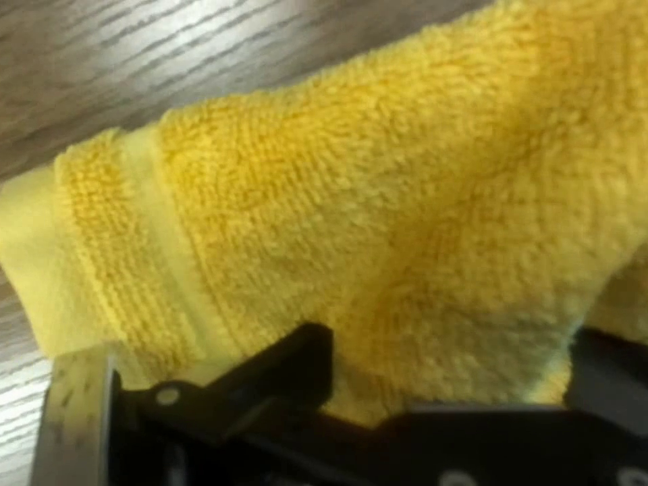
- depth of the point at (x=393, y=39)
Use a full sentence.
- Along the camera's viewing axis, the point at (x=393, y=39) is 12.9 cm out.
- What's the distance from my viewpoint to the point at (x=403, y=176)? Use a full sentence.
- The distance from the camera to the point at (x=403, y=176) is 12.3 cm.
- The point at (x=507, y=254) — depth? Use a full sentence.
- From the viewpoint of this photo, the point at (x=507, y=254) is 11.3 cm away.
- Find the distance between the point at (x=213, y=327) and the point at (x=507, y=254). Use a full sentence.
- Measured point to point, the point at (x=213, y=327) and the point at (x=507, y=254) are 8.0 cm apart.
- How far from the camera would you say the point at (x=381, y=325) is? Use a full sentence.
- Judging by eye, the point at (x=381, y=325) is 12.7 cm from the camera.
